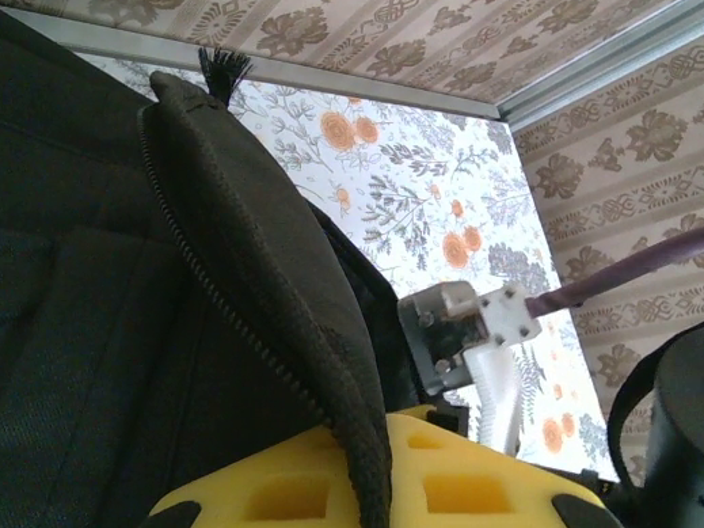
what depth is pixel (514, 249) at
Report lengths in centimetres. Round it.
approximately 65 cm

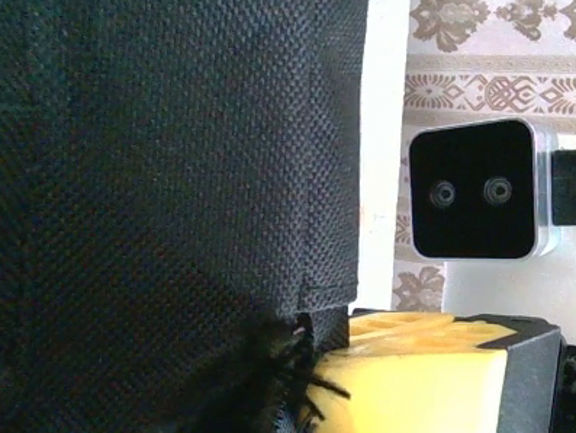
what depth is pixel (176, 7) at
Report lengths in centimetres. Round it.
approximately 8 cm

